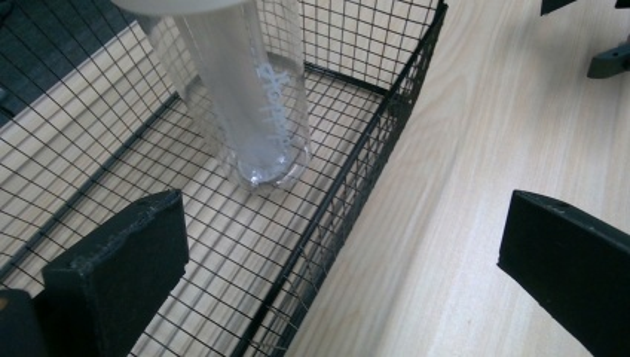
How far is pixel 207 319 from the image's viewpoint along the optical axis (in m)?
0.22

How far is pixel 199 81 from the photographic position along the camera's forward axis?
0.15 meters

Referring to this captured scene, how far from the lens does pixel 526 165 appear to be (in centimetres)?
26.3

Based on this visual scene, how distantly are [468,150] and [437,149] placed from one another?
26 mm

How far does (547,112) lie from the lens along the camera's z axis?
0.29 meters

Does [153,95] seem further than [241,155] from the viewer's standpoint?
Yes

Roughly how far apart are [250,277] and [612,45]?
0.41 m

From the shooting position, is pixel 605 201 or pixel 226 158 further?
pixel 605 201

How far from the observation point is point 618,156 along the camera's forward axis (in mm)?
262

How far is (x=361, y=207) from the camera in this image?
9.98 inches

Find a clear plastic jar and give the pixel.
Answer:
(253, 104)

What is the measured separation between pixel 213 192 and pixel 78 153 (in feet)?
0.46

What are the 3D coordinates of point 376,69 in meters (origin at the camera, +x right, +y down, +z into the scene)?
(0.062, -0.111, 0.325)

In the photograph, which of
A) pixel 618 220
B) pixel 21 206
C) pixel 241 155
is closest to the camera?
pixel 241 155

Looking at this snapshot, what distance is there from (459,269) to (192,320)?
18.9cm

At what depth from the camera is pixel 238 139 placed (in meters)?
0.19

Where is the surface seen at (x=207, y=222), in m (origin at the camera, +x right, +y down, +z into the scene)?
(-0.085, 0.034, 0.253)

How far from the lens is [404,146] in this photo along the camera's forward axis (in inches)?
10.99
